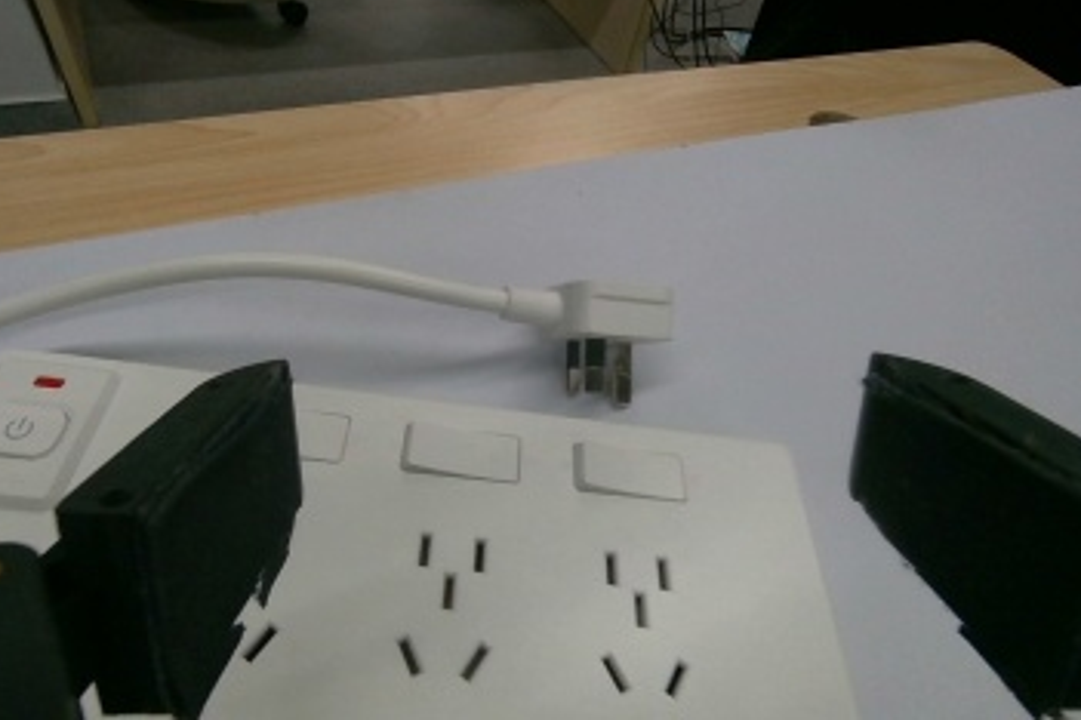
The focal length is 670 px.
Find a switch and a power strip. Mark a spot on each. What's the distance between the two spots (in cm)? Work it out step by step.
Switch: at (617, 469), depth ≈ 17.3 cm
Power strip: at (552, 567), depth ≈ 15.6 cm
Difference in the image plane ≈ 2.7 cm
Depth difference = 17.3 - 15.6 = 1.7 cm
Distance = √(difference in the image plane² + depth difference²) = √(2.7² + 1.7²) = 3.2 cm
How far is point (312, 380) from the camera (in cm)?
21.0
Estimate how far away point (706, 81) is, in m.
0.421
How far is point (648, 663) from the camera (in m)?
0.146
